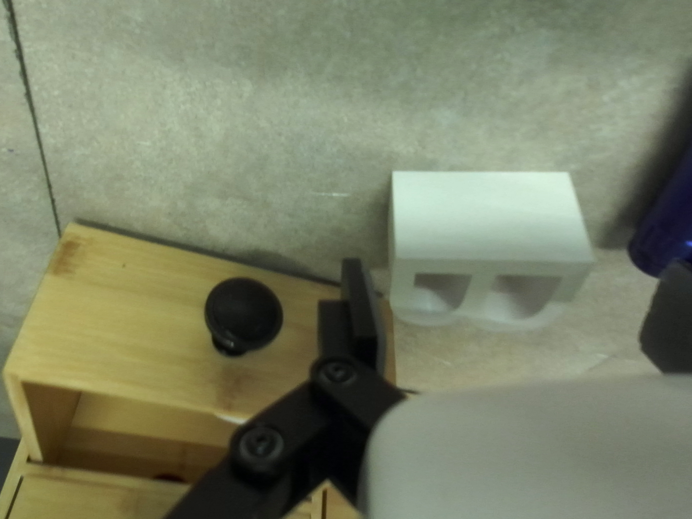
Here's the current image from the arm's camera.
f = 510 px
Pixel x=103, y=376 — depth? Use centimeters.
18 cm
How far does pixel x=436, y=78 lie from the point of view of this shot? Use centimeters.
16 cm
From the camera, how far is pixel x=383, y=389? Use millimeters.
101 mm
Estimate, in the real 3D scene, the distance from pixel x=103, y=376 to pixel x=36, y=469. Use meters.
0.12 m
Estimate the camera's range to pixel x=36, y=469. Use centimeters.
25 cm
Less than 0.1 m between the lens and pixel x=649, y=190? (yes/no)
no
